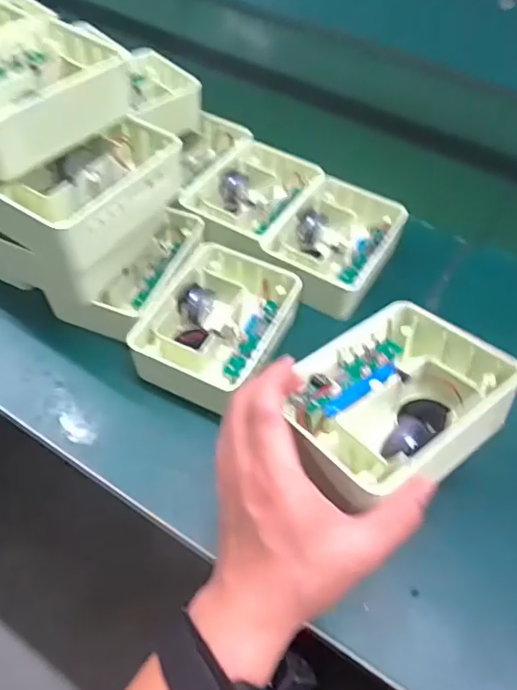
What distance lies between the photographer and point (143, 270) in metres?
0.510

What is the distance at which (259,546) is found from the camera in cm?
26.8

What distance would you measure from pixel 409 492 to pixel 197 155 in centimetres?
47.9

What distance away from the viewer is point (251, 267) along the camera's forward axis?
1.628 ft

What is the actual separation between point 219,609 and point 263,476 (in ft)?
0.245

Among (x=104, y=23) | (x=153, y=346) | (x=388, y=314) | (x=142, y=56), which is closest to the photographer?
(x=388, y=314)

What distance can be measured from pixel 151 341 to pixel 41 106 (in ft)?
0.647

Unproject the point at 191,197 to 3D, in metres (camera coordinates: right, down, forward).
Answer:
(-0.071, -0.157, 0.546)

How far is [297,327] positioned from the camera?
516 millimetres

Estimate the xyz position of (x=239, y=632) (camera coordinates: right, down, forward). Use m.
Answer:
(-0.010, 0.148, 0.264)

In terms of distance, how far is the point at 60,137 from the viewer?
1.335 ft

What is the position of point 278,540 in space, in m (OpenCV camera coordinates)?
(0.011, 0.101, 0.266)

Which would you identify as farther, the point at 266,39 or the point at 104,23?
the point at 266,39

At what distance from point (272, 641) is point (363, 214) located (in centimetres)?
43.2

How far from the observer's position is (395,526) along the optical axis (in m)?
0.277

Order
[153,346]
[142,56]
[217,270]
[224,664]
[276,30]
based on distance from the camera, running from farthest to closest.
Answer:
[276,30], [142,56], [217,270], [153,346], [224,664]

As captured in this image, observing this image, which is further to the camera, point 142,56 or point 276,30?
point 276,30

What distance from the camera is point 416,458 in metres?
0.290

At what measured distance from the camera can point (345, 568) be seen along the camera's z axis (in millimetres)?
268

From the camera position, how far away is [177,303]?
47.1 cm

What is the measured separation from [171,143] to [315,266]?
0.178m

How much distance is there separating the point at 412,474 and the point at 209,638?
0.138 metres
